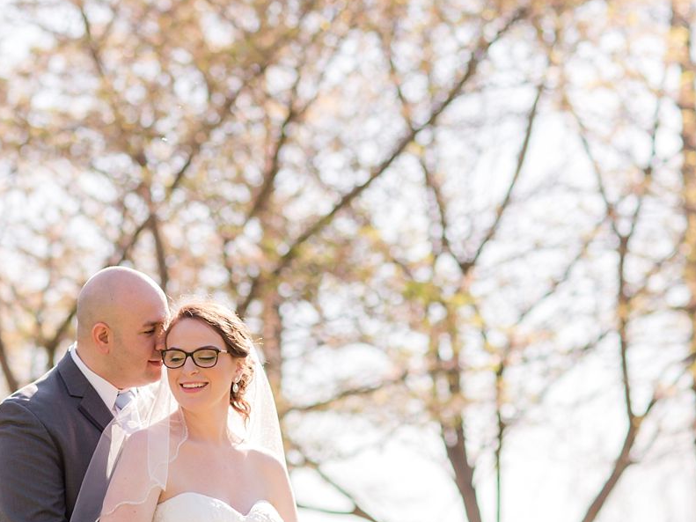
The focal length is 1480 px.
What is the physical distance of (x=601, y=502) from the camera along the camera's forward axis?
12300 mm

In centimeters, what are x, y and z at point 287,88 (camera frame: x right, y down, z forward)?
(-49, -139, 1193)

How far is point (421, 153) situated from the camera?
39.2ft

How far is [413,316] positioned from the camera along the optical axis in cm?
1138

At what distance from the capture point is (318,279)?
36.7 feet

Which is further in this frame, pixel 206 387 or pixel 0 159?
pixel 0 159

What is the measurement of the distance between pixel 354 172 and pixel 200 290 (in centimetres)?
162

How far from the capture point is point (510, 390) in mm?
11670

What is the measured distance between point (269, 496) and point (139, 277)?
85 cm

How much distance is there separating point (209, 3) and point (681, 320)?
4.81 metres

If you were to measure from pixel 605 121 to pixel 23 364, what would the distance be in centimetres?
612

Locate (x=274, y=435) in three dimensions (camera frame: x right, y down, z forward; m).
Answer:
(-0.25, 0.59, 5.01)

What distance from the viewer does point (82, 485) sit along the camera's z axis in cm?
467

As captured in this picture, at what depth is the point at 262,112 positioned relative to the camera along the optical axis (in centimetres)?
1203

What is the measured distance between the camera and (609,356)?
41.0 feet

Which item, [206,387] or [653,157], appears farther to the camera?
[653,157]

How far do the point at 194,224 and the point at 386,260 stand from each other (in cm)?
169

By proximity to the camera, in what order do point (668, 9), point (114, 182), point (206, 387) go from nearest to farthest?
point (206, 387)
point (114, 182)
point (668, 9)

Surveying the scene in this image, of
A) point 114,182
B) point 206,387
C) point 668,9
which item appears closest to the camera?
point 206,387

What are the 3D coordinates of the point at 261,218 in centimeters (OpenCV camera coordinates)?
(-68, -34, 1173)

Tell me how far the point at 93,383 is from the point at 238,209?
6.47m

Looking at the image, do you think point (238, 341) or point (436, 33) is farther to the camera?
point (436, 33)

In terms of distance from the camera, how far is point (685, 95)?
490 inches
